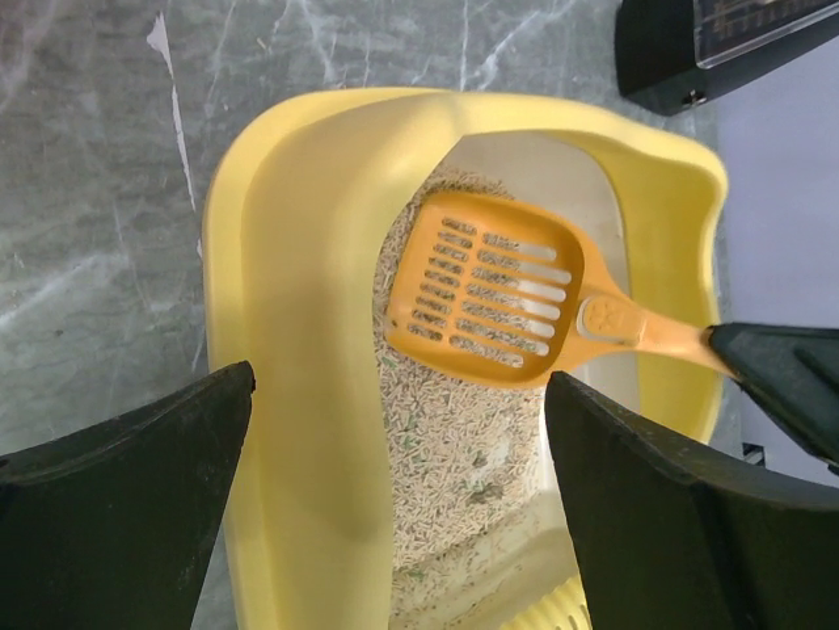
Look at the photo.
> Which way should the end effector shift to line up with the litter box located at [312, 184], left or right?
Left
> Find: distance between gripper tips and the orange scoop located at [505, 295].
Approximately 0.162 meters
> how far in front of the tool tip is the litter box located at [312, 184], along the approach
Approximately 0.060 meters
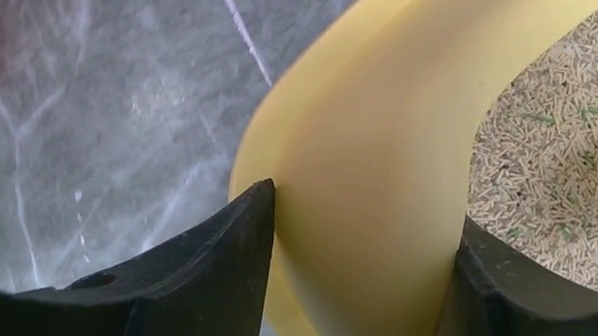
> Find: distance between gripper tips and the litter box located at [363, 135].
Approximately 0.033 meters
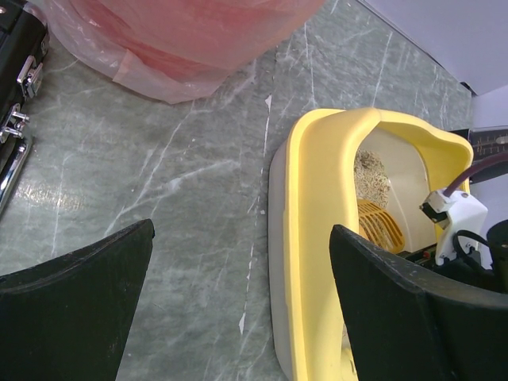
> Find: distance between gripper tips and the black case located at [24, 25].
Approximately 0.259 meters
